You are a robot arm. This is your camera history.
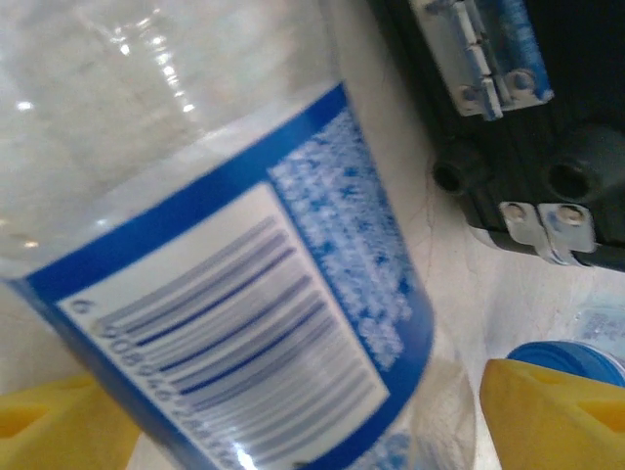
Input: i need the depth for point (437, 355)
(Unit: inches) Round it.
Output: 5 inches
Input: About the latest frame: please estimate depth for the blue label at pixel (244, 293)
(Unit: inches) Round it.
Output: 2 inches
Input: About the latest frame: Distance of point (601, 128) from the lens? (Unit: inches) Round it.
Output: 3 inches
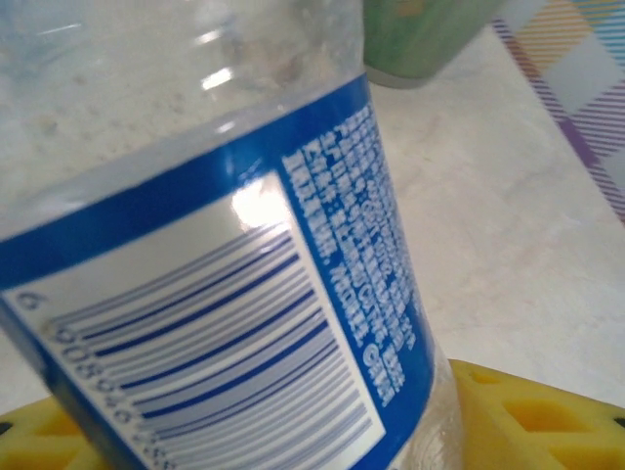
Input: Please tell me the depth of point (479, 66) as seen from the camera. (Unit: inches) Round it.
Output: 22 inches
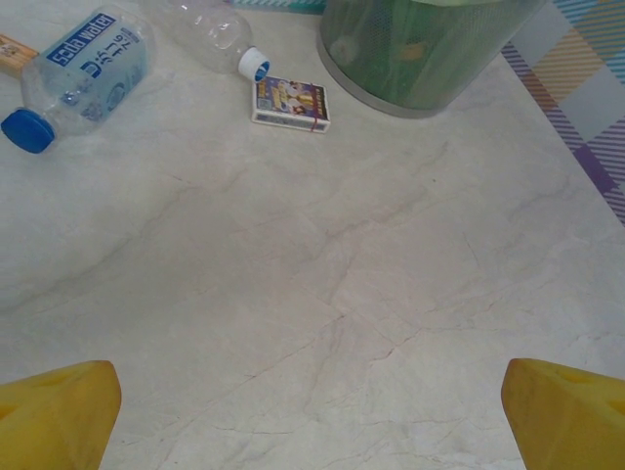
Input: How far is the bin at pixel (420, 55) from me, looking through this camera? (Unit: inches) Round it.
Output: 16 inches
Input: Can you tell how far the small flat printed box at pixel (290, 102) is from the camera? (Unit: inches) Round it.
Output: 17 inches
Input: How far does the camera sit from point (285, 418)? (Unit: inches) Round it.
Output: 12 inches
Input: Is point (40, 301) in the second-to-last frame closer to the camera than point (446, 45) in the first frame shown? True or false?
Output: True
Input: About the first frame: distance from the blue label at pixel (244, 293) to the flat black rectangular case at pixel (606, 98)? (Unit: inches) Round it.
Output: 3 inches
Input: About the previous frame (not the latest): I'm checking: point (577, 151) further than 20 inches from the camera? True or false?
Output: True
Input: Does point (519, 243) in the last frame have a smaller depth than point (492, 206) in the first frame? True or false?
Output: False
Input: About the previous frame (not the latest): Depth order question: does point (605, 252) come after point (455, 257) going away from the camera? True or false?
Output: True
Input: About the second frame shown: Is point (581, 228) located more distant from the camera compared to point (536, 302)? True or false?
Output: True
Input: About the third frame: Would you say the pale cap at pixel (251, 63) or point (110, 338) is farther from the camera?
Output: The pale cap at pixel (251, 63)
